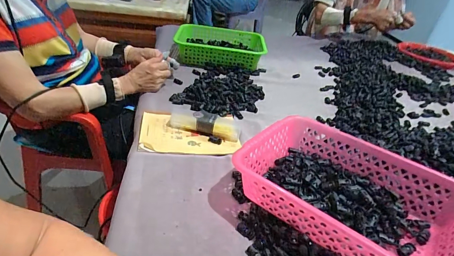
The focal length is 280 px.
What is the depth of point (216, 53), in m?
0.944
